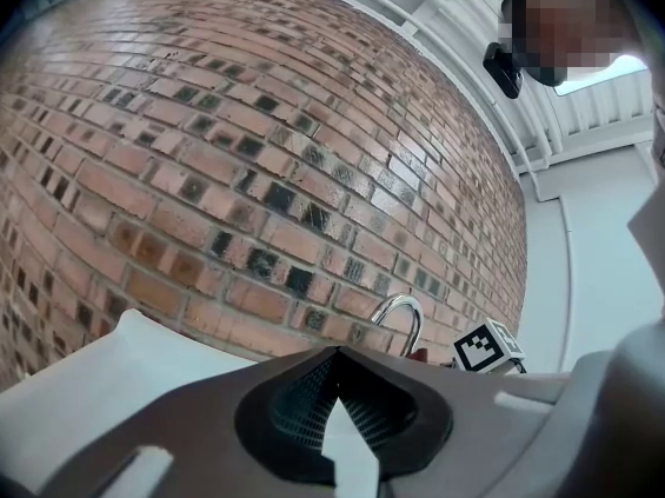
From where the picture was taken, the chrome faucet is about 28.6 centimeters away.
